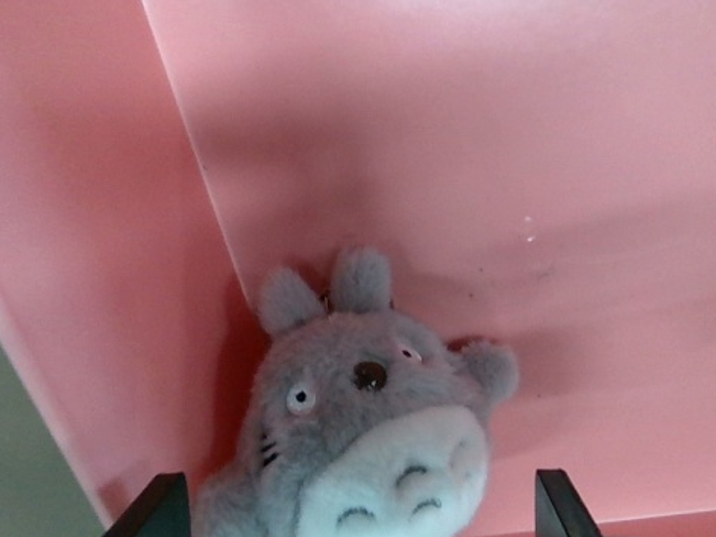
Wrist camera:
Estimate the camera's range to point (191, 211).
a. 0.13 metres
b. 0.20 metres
b
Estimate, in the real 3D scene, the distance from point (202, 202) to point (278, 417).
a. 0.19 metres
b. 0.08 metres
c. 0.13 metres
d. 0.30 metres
b
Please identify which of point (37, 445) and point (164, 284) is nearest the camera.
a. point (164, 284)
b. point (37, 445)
a
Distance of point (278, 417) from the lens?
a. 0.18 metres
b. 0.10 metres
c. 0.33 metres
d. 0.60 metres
a
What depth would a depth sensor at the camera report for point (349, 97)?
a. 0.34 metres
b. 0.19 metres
b
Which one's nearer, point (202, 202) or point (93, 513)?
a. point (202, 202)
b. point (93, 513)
a
